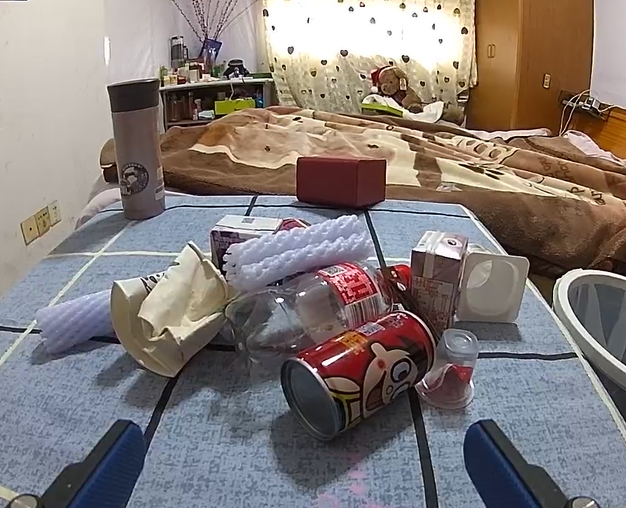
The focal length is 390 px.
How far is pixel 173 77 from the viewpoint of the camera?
90.28 inches

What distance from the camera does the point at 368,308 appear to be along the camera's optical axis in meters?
0.253

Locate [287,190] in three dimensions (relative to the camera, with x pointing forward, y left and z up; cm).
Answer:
(77.1, 4.9, 12.8)

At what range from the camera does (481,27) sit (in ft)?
7.282

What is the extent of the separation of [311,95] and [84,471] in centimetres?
285.8

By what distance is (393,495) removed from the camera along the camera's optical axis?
0.169 metres

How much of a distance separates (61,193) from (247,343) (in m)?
1.577

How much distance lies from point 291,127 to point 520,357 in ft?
4.368

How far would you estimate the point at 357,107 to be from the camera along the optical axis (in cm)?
271.8

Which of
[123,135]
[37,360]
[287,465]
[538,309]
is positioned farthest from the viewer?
[123,135]

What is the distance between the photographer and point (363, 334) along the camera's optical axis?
214mm

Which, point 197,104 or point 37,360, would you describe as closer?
point 37,360

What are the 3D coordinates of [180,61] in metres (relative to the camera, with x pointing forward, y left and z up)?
(2.397, 0.898, 1.383)

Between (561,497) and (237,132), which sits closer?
(561,497)

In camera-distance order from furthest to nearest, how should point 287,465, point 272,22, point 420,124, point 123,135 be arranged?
1. point 272,22
2. point 420,124
3. point 123,135
4. point 287,465

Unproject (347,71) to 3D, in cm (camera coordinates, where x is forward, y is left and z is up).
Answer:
(261.2, -25.2, 133.3)

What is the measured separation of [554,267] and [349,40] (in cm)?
237.7

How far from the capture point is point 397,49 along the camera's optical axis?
2515mm

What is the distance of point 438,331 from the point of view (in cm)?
28.4

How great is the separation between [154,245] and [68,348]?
19.3 centimetres

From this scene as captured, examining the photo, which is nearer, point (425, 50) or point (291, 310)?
point (291, 310)

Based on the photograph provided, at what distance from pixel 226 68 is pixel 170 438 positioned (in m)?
2.673

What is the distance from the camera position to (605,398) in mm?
222
